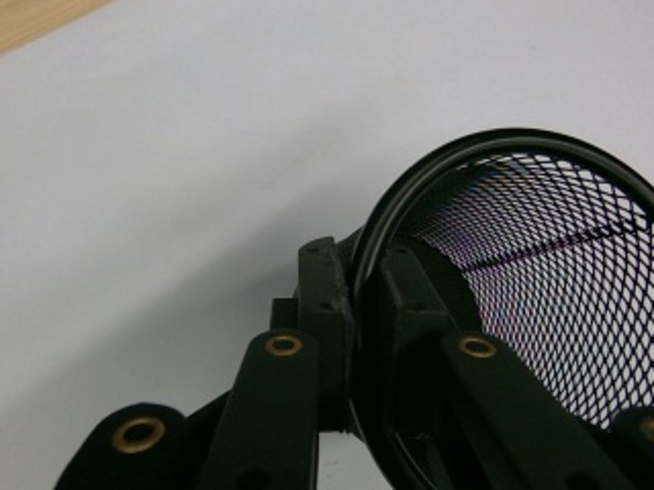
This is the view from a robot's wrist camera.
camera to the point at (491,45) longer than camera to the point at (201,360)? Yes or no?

yes

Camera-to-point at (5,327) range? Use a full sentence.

The point at (5,327) has a depth from the camera of 0.204 m.

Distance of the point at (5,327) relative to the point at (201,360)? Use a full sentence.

The actual distance between the point at (201,360) and the point at (5,327) is close to 0.094 m.

